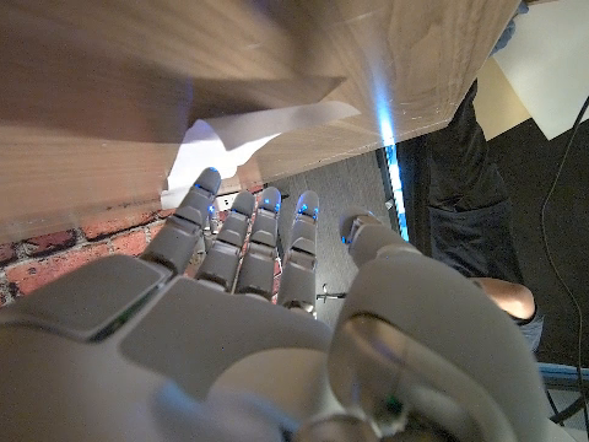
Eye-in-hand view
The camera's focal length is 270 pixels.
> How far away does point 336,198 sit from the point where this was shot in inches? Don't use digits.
Eighty-six inches.
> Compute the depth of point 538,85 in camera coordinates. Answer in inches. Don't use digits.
Fifty-nine inches.
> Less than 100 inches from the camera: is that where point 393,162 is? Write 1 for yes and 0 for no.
1
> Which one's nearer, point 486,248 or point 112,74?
Point 112,74.
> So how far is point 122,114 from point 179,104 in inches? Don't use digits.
One inch.
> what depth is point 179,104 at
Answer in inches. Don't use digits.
Five inches.
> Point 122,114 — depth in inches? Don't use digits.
Four inches.
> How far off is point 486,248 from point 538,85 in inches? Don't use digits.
Thirty-eight inches.
